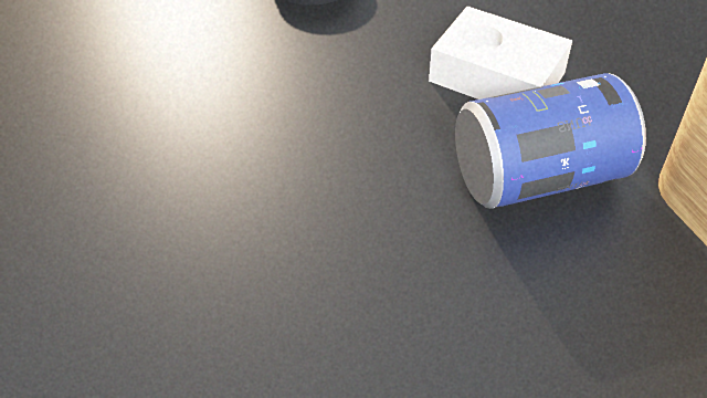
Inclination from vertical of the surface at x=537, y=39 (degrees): 90 degrees
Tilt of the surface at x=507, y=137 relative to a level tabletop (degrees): 30 degrees
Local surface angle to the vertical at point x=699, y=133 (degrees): 0 degrees
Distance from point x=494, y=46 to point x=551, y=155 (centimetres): 16.0 cm
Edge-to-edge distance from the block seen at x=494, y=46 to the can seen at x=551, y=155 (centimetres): 2.0 cm
